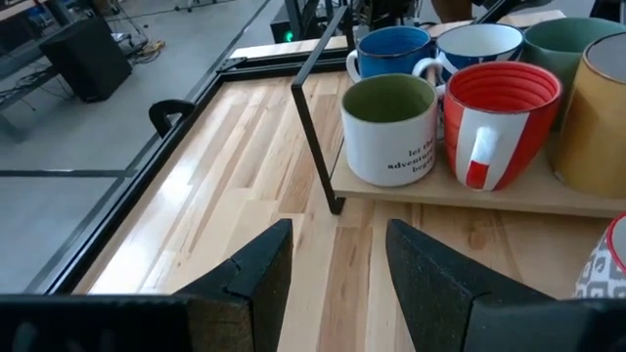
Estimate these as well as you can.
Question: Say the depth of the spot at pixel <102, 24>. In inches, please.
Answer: 122.9 in

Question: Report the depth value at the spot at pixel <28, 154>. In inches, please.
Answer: 101.3 in

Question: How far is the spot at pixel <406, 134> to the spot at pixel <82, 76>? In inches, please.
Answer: 141.7 in

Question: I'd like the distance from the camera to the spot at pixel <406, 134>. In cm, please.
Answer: 29.4 cm

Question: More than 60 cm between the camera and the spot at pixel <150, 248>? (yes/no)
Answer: no

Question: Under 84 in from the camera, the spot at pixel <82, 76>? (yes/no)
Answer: no

